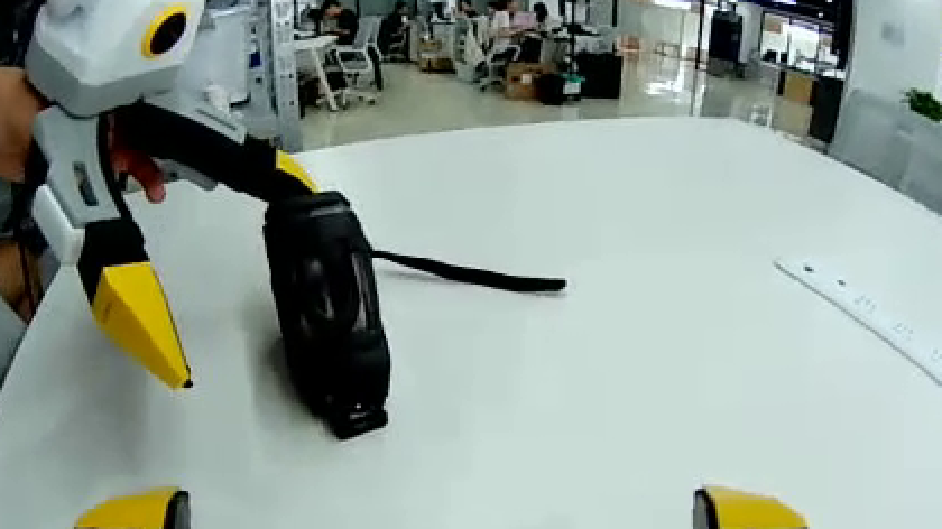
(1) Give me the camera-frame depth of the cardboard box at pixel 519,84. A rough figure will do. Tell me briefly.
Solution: Maybe 449 cm.
